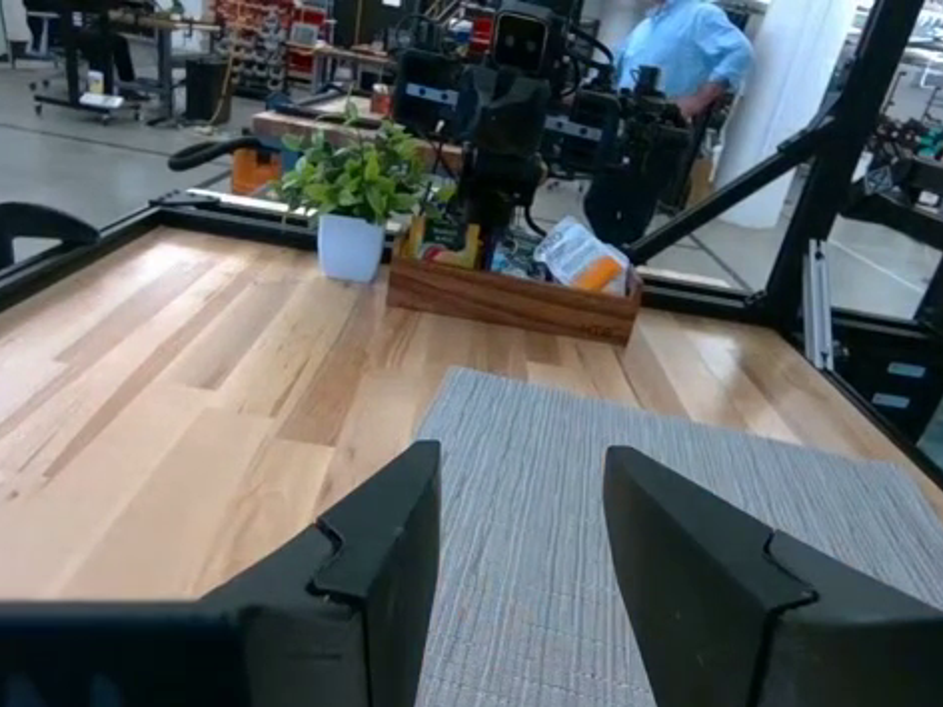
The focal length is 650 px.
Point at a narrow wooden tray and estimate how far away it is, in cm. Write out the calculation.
Location: (514, 304)
Opposite edges: (388, 282), (638, 309)
Apparent size = sqrt((638 - 388)^2 + (309 - 282)^2) = 251 px
Physical size: about 24.3 cm
Distance from the camera = focal length * physical size / apparent size = 650 * 24.3 / 251 = 62.9 cm
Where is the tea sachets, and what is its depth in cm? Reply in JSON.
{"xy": [578, 252], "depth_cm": 65.2}
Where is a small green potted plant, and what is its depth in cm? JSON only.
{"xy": [354, 184], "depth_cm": 60.3}
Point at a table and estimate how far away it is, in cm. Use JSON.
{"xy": [254, 380], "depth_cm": 46.3}
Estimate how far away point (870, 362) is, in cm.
77.3
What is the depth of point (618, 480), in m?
0.10
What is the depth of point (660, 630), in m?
0.08
